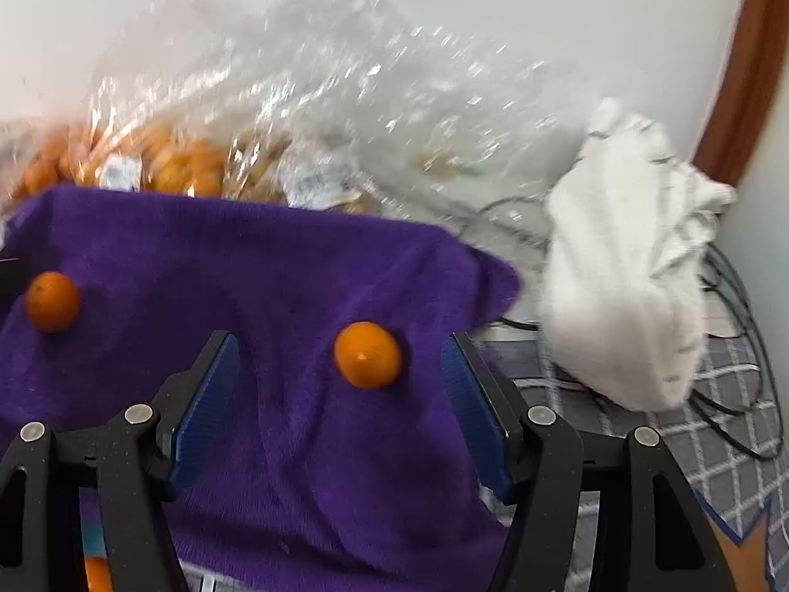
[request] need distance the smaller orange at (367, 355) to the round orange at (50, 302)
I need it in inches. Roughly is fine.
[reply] 8 inches.
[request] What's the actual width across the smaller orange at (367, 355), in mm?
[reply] 35 millimeters.
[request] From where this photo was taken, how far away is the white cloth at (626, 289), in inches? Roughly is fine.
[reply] 7 inches.
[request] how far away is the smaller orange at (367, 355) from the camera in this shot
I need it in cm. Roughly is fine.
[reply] 18 centimeters.
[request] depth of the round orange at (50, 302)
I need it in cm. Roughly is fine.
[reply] 19 centimeters.
